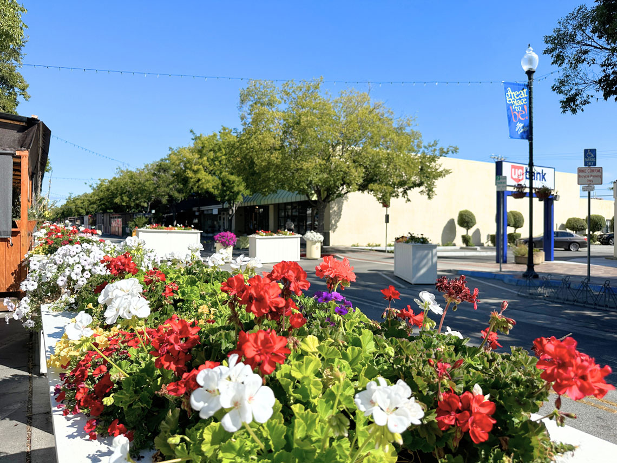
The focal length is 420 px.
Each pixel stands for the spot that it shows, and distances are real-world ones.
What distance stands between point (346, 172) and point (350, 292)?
1179 cm

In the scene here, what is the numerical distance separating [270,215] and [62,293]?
104 feet

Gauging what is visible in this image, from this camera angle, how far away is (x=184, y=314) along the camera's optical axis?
336 centimetres

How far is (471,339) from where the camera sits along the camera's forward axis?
5.80m

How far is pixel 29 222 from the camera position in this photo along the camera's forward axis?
313 inches

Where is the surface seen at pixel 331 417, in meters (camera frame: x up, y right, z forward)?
(-0.57, 0.07, 1.29)

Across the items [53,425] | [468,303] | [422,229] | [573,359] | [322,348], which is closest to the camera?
[573,359]

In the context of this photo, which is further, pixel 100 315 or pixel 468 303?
pixel 468 303

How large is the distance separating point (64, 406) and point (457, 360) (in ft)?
6.84

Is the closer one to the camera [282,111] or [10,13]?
[10,13]

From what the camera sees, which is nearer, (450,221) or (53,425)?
(53,425)

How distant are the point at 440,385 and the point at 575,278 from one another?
46.6ft

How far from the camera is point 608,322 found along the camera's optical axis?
725 cm

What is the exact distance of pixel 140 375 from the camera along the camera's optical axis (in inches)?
77.6

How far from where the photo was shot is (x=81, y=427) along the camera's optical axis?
2092 mm

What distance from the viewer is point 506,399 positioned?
4.86ft

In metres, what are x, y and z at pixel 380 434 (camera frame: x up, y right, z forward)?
(-0.56, 0.20, 1.17)

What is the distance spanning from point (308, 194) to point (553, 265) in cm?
1243

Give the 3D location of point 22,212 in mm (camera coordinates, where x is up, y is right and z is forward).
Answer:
(327, -4931, 7305)

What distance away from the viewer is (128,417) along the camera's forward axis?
1.86 metres

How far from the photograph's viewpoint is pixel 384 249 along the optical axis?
27.5 metres

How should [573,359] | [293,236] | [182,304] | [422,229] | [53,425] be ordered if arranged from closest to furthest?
[573,359]
[53,425]
[182,304]
[293,236]
[422,229]

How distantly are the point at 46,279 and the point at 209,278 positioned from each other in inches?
98.8
